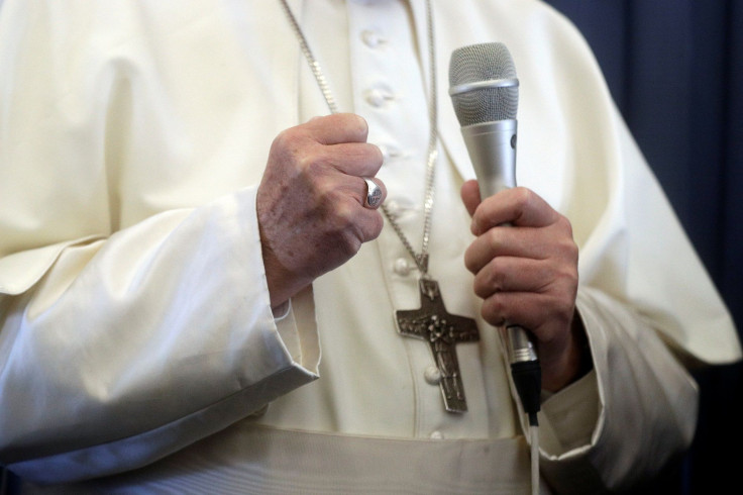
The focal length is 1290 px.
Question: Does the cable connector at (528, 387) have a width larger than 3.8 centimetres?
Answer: no

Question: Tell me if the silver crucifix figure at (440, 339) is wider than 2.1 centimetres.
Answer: yes

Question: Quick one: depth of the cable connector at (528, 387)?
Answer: Maybe 77.6 centimetres.

